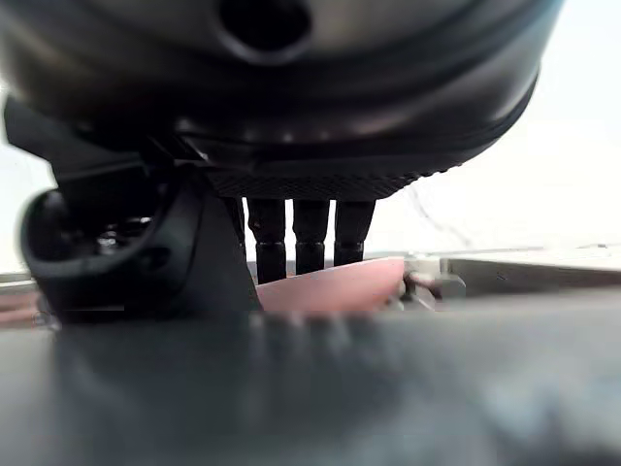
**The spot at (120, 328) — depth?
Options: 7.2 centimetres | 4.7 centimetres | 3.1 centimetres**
4.7 centimetres

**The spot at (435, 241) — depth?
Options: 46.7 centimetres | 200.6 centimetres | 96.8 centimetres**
46.7 centimetres

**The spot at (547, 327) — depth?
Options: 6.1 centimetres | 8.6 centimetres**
6.1 centimetres

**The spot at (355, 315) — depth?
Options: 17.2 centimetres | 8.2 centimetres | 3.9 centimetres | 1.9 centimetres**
8.2 centimetres

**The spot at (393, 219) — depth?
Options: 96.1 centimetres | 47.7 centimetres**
47.7 centimetres

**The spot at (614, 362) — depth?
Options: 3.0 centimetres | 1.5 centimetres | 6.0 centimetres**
6.0 centimetres

